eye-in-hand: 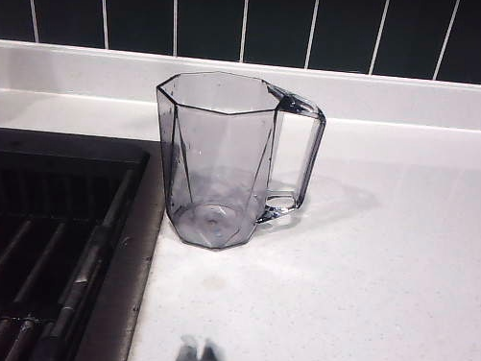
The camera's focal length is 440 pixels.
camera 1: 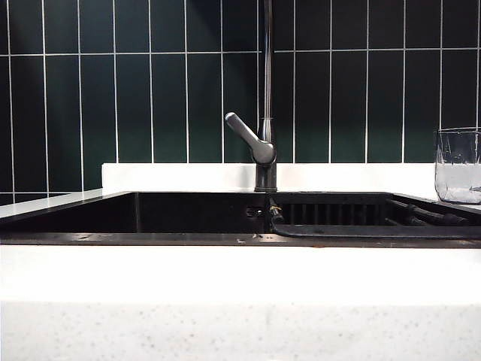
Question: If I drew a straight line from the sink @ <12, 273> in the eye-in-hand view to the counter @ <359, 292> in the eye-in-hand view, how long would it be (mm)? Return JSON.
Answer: {"result_mm": 270}

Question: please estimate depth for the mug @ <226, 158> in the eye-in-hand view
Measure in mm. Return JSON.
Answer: {"result_mm": 267}

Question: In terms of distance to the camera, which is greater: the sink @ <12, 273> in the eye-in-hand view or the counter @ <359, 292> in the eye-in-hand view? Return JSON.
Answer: {"result": "sink"}

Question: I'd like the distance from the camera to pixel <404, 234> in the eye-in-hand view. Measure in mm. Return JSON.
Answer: {"result_mm": 334}

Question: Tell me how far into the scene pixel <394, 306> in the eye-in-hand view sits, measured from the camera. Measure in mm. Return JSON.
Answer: {"result_mm": 264}

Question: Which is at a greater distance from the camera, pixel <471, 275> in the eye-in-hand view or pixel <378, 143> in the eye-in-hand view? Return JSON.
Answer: {"result": "pixel <378, 143> in the eye-in-hand view"}

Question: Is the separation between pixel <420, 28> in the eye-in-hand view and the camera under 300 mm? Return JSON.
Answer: {"result": false}

